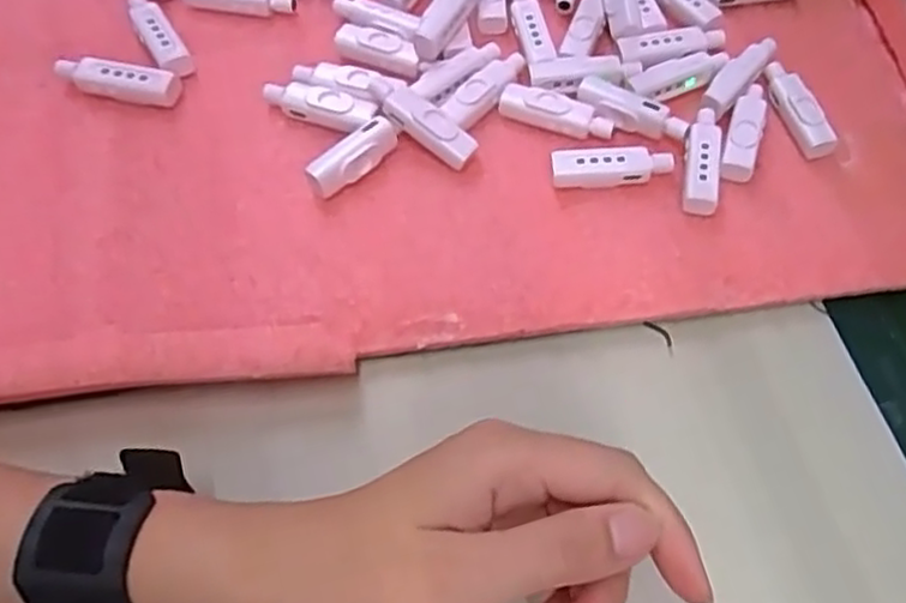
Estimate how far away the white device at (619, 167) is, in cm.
37.7
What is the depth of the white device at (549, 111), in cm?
39.2
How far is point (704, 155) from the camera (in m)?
0.375
